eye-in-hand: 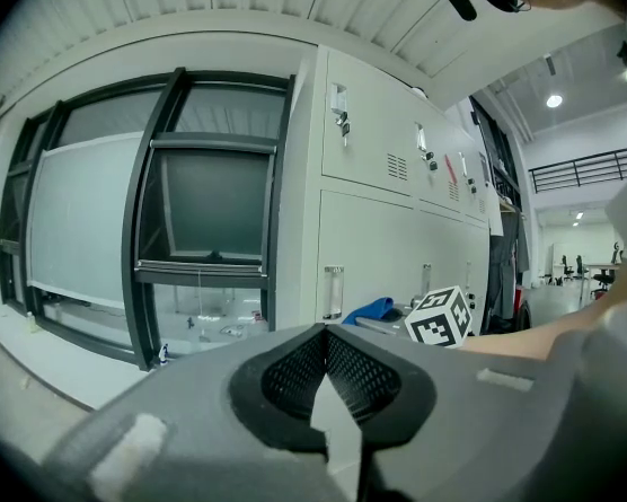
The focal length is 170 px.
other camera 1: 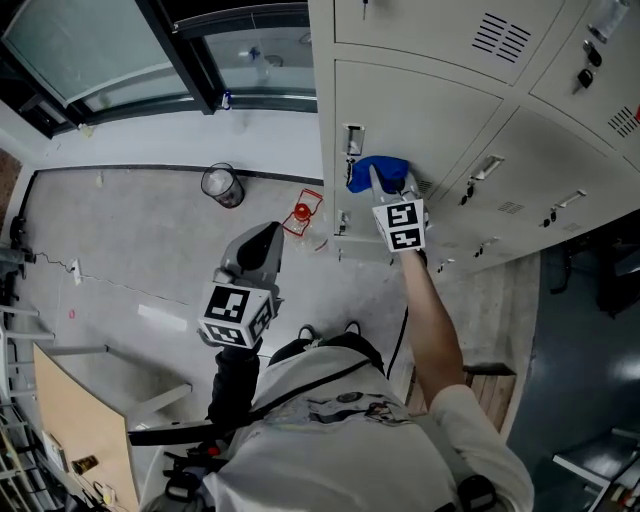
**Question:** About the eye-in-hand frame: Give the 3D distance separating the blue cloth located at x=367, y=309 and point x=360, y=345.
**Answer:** 269 millimetres

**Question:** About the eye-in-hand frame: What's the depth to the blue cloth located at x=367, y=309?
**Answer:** 328 millimetres

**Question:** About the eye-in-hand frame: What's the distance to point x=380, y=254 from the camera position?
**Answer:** 359 millimetres

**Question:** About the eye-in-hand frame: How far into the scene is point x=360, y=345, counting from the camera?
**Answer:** 82 millimetres

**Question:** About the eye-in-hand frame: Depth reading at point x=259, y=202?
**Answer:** 1038 millimetres

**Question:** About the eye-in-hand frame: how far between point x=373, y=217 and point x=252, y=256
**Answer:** 900 millimetres

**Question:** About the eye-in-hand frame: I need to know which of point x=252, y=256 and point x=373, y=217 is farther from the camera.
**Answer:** Point x=252, y=256

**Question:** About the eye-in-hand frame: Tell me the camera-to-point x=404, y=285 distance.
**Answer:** 386 millimetres

